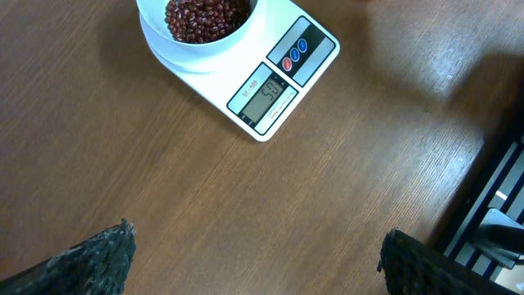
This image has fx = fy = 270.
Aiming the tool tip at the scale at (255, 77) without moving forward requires 0.8 cm left and 1.1 cm up.
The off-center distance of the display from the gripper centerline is 0.9 cm right.
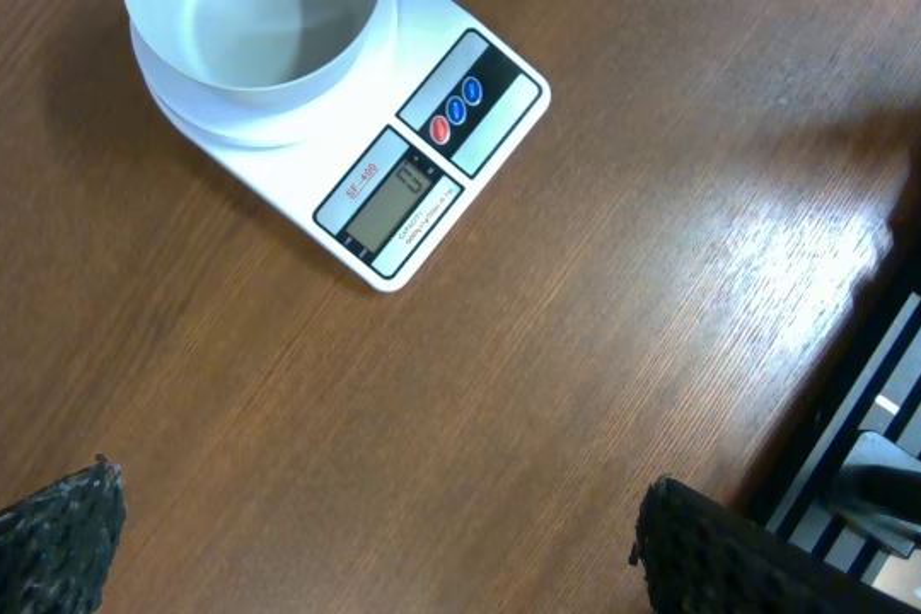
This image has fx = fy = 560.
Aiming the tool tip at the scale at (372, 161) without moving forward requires 0.9 cm left and 1.1 cm up.
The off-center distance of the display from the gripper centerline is 0.9 cm right.
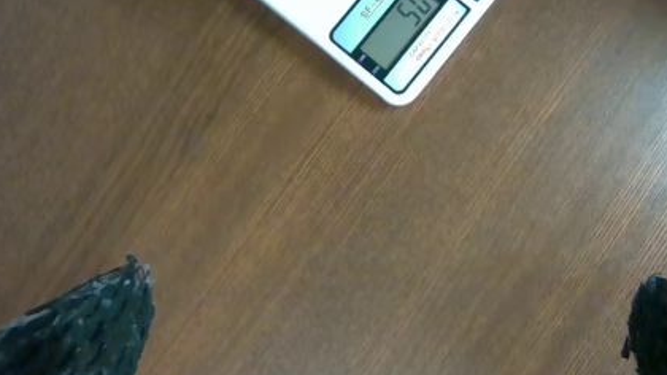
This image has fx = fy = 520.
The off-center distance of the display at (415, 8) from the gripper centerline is 0.9 cm right.
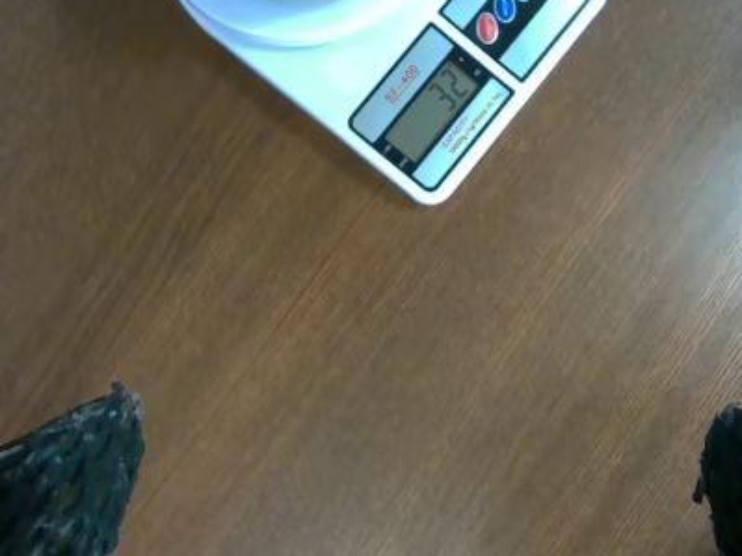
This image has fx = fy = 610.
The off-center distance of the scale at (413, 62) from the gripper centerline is 0.9 cm left.
